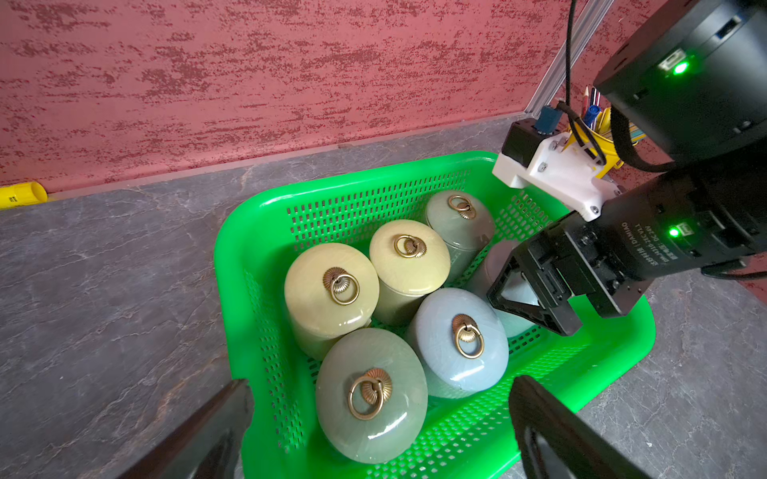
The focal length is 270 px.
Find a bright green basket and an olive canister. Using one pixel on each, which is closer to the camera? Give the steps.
Bright green basket: pixel (464, 444), depth ≈ 19.1 cm
Olive canister: pixel (331, 282), depth ≈ 21.7 cm
Depths: 19.1 < 21.7
Answer: bright green basket
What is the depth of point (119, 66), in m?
0.299
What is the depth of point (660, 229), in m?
0.162
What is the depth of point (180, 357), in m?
0.258
